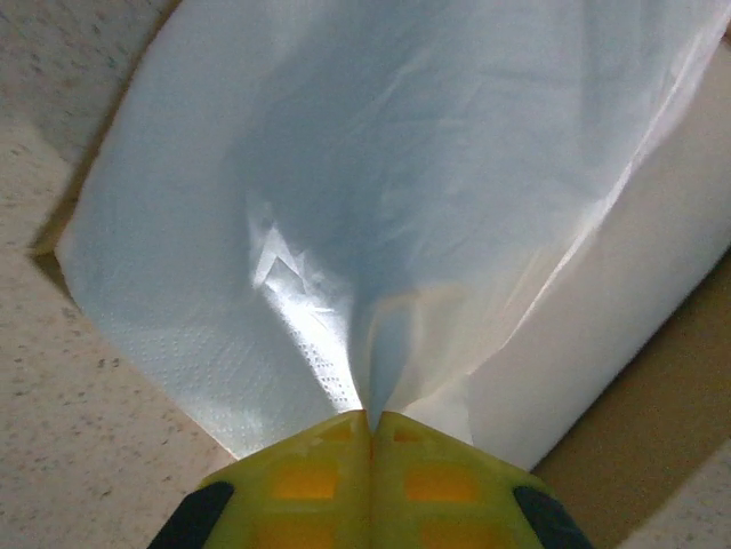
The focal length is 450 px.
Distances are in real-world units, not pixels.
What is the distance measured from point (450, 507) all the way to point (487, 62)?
0.150 metres

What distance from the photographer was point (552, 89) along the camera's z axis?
0.528 ft

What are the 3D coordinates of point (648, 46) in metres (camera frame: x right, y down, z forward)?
(0.100, -0.081, 0.156)

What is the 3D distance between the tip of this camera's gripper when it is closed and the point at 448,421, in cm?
10.2

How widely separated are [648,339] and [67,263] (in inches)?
9.40

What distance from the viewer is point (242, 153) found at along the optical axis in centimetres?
16.4

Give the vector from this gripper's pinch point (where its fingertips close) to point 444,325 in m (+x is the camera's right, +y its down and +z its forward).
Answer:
(0.029, -0.015, 0.077)

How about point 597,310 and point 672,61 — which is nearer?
point 672,61

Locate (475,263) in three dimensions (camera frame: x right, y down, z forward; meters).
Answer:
(0.041, -0.004, 0.167)

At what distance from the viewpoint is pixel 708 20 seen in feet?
0.512

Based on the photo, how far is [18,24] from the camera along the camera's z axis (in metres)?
0.169

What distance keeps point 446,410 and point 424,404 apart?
0.011 meters

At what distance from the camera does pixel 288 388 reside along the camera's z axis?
0.571ft

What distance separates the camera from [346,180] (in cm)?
16.6

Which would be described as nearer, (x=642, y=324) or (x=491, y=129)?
(x=491, y=129)

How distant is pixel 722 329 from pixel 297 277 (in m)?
0.158

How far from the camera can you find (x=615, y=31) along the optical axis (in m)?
0.156

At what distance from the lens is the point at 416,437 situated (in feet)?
0.256

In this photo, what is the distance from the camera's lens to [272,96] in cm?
16.1

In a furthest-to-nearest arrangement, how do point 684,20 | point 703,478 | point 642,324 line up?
point 703,478, point 642,324, point 684,20

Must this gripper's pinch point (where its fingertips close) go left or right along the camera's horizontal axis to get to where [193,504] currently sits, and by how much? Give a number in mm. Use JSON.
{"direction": "left", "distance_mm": 24}

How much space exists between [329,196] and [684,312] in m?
0.151

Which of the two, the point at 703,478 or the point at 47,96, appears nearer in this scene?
the point at 47,96

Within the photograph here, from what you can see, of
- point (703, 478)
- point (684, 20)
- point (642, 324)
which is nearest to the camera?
point (684, 20)

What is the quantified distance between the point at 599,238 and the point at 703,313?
51mm

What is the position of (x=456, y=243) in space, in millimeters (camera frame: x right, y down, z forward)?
(34, -11, 166)

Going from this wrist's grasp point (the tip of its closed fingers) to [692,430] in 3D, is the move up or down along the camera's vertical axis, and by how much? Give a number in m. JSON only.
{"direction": "down", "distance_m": 0.019}
